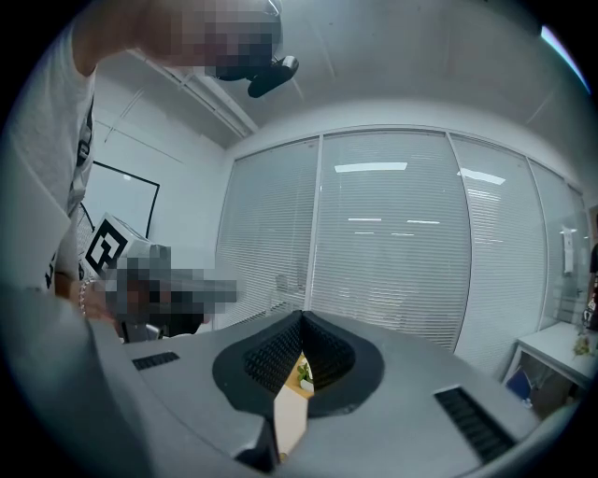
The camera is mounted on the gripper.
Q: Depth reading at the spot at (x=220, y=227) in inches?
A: 57.6
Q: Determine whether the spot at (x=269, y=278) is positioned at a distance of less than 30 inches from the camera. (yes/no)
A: no
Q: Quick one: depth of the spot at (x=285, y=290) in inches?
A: 41.4
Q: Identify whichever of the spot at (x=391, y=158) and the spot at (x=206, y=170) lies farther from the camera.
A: spot at (x=206, y=170)
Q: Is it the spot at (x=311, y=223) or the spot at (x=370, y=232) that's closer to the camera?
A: spot at (x=370, y=232)
